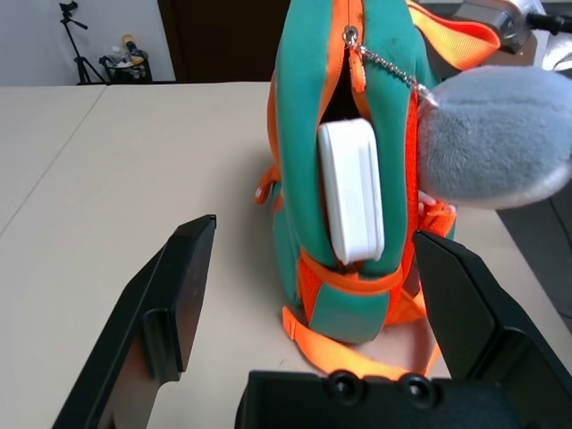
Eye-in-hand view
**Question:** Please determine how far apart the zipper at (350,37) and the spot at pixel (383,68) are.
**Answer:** The direct distance between the zipper at (350,37) and the spot at pixel (383,68) works out to 2.2 cm.

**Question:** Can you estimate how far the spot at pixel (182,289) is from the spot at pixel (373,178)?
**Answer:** The real-world distance between the spot at pixel (373,178) and the spot at pixel (182,289) is approximately 12.6 cm.

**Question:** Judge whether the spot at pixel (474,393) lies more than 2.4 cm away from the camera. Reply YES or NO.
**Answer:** YES.

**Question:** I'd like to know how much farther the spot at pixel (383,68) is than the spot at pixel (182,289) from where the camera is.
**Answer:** Behind the spot at pixel (182,289), at a greater camera distance, sits the spot at pixel (383,68), by 8.5 cm.

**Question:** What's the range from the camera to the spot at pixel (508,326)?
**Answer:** Relative to the camera, the spot at pixel (508,326) sits at a depth of 7.7 cm.

